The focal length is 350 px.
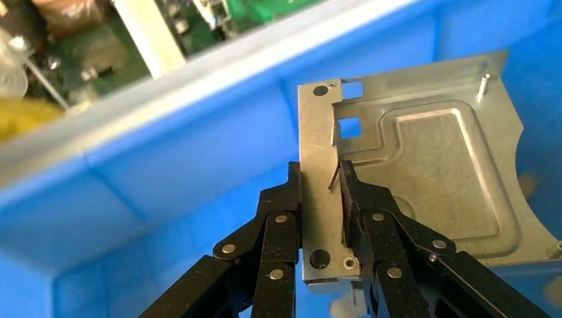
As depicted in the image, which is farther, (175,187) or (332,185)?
(175,187)

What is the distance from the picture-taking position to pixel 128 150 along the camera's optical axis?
238mm

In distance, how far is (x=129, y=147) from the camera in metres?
0.238

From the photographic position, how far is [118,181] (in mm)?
250

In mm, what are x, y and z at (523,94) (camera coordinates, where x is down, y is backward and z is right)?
(-56, -295, 214)

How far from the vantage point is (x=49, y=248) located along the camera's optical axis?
0.263 metres

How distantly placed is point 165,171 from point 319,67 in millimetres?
137

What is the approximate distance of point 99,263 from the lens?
0.916ft

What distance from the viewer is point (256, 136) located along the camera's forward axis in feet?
0.894

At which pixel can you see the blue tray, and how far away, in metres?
(156, 170), 0.256 metres

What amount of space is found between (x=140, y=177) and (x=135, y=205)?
28 mm

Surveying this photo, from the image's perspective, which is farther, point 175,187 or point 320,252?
point 175,187

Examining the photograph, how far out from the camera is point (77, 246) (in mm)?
271

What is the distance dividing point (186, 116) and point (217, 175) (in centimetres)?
5.9

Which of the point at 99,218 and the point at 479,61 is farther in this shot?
the point at 99,218

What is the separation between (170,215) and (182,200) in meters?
0.018

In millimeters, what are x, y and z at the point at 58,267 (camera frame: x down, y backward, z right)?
(85, -276, -173)

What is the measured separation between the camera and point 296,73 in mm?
252
